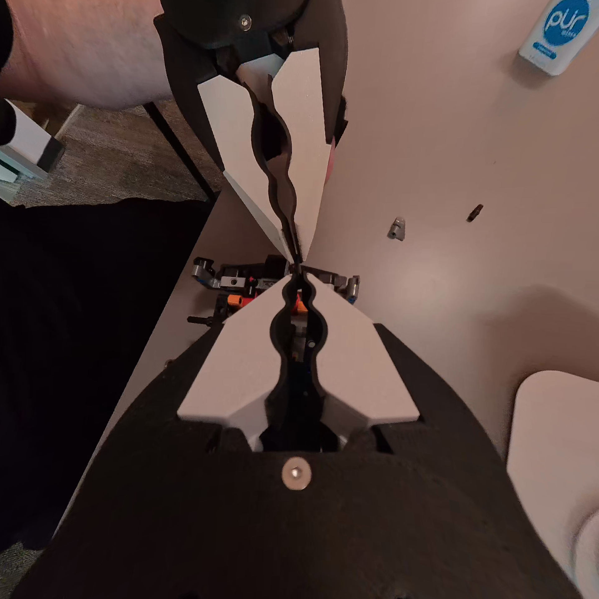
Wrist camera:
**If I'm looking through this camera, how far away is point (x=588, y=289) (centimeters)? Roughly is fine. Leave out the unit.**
21

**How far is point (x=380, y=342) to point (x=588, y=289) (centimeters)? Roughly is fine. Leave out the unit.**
24

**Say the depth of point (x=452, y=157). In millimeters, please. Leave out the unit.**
248

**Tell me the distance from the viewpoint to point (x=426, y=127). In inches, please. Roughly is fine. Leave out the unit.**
10

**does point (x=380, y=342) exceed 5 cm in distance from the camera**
Yes

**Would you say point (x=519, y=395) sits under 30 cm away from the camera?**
Yes

